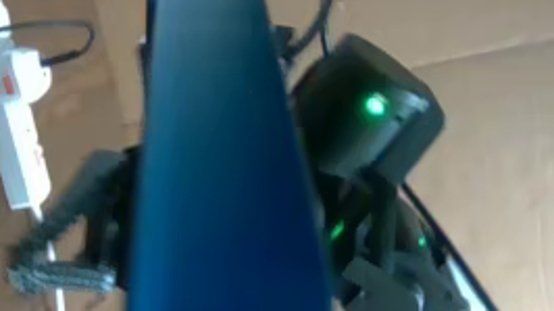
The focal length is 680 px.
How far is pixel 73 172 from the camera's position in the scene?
80.6cm

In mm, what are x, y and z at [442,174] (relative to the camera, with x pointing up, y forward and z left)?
(-26, 1002, -231)

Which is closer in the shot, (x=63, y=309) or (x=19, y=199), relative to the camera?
(x=19, y=199)

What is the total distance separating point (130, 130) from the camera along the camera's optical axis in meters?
1.04

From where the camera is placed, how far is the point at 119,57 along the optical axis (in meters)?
1.01

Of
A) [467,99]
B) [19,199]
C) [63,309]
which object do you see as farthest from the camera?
[467,99]

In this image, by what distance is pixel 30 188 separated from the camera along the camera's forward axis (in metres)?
0.63

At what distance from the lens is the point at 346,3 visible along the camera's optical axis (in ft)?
3.12

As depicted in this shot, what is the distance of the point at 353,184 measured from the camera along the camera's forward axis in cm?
36.6

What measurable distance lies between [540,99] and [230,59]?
0.95 metres

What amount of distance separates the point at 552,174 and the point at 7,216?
0.74 meters

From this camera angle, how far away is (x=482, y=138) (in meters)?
0.99

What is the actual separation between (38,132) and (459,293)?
49.0cm

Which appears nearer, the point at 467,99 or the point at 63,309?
the point at 63,309

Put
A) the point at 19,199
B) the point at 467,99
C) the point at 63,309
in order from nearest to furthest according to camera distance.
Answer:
the point at 19,199 → the point at 63,309 → the point at 467,99

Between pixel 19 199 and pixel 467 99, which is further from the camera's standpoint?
pixel 467 99

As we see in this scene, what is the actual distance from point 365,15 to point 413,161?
61.8 cm

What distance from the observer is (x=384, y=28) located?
0.96 m

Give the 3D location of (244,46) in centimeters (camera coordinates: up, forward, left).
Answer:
(1.6, 9.7, 0.5)

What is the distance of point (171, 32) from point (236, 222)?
0.04 meters

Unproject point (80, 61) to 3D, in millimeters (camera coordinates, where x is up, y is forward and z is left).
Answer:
(128, 895, 269)

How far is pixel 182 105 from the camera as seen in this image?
0.283 ft
